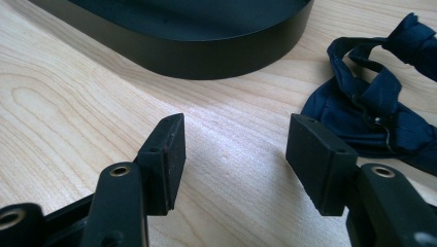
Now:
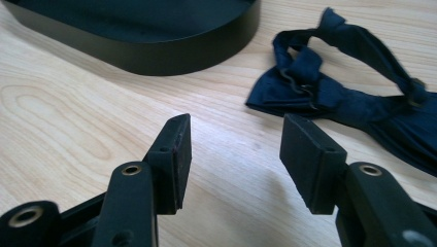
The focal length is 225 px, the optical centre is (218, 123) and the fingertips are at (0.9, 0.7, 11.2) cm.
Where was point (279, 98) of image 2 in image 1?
[343, 130]
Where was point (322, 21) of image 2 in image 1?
[397, 29]
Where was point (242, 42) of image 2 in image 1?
[288, 46]
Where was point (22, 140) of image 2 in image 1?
[15, 146]
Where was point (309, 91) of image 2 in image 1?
[384, 126]
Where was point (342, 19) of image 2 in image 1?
[432, 31]
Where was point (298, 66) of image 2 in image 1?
[374, 93]
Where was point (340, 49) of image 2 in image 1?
[418, 69]
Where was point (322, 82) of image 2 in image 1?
[401, 116]
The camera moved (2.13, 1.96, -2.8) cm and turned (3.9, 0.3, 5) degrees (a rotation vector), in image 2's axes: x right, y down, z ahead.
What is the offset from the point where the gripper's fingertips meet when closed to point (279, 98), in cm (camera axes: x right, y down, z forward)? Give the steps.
Match in image 1: (343, 130)
Lens distortion: small
With the camera's turn undone = (343, 130) rotated by (-3.9, -0.3, -5) degrees = (343, 134)
Parallax in x = 343 − 279 = 64 px
Pixels from centre = 343 − 218 = 125 px
Depth = (focal length × move right − pixels from centre × move ahead) / parallax = (225 × 2.13 − 125 × (-2.8)) / 64 = (479.25 − (-350)) / 64 = 829.25 / 64 = 13.0 cm
Right of the camera = (x − centre x) × depth / focal length = (279 − 218) × 13.0 / 225 = 3.5 cm
Down from the camera = (y − centre y) × depth / focal length = (98 − 123) × 13.0 / 225 = -1.4 cm
Offset = (right, down, depth) − fingertips = (3.5, -1.4, 13.0) − (0.9, 0.7, 11.2) = (2.6, -2.1, 1.8) cm
Between the fingers? no
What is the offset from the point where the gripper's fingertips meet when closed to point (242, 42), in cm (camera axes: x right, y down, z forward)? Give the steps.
Match in image 1: (288, 46)
Lens distortion: small
With the camera's turn undone = (288, 46) rotated by (-3.9, -0.3, -5) degrees = (279, 57)
Parallax in x = 279 − 242 = 37 px
Pixels from centre = 279 − 218 = 61 px
Depth = (focal length × move right − pixels from centre × move ahead) / parallax = (225 × 2.13 − 61 × (-2.8)) / 37 = (479.25 − (-170.8)) / 37 = 650.05 / 37 = 17.6 cm
Right of the camera = (x − centre x) × depth / focal length = (242 − 218) × 17.6 / 225 = 1.9 cm
Down from the camera = (y − centre y) × depth / focal length = (42 − 123) × 17.6 / 225 = -6.3 cm
Offset = (right, down, depth) − fingertips = (1.9, -6.3, 17.6) − (0.9, 0.7, 11.2) = (1.0, -7.0, 6.4) cm
Between the fingers? no
